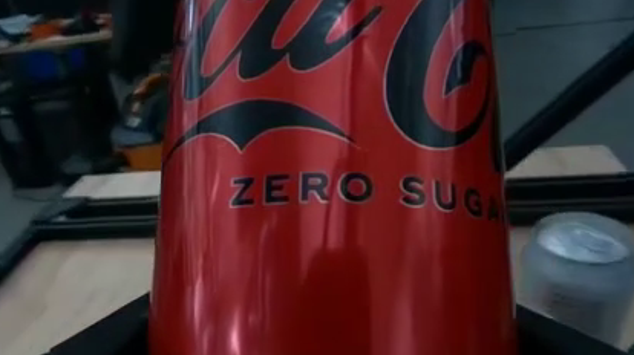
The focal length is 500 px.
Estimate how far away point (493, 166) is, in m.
0.082
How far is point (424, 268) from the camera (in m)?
0.071
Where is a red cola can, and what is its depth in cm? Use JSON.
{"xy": [334, 326], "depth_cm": 6.8}
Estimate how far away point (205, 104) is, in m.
0.082
